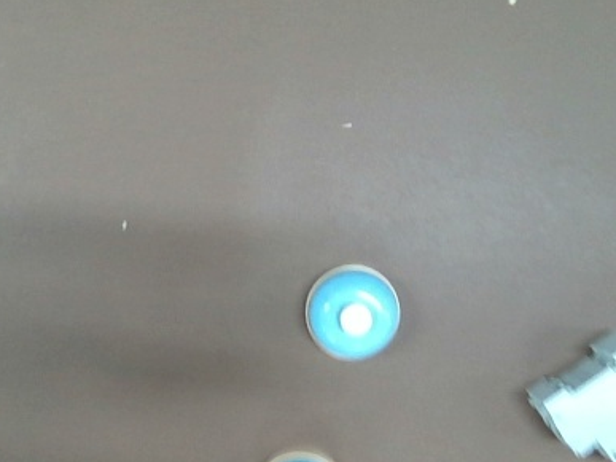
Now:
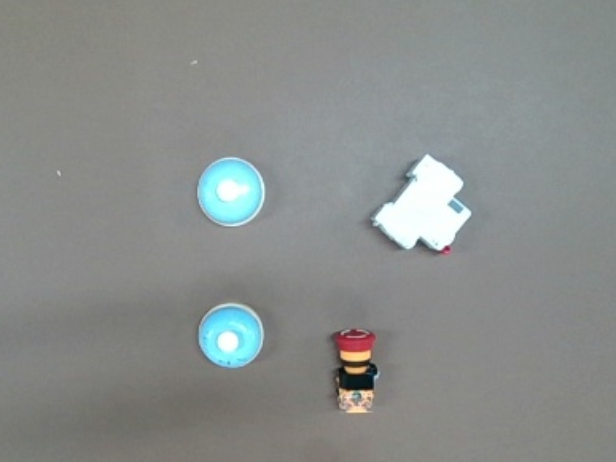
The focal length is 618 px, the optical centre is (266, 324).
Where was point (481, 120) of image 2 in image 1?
out of view
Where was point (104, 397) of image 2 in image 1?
out of view
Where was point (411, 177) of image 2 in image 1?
[606, 360]
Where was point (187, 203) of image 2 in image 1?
[287, 308]
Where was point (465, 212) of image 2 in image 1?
out of view
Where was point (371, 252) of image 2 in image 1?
[515, 433]
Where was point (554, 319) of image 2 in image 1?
out of view
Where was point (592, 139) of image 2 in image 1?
out of view
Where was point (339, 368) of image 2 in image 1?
out of view
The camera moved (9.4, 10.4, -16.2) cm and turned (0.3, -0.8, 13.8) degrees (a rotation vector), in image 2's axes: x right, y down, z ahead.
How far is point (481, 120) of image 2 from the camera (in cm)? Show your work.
In image 1: out of view, so can't triangulate
Estimated depth ≈ 57.0 cm
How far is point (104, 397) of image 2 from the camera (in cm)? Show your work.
In image 1: out of view, so can't triangulate
Estimated depth ≈ 63.2 cm
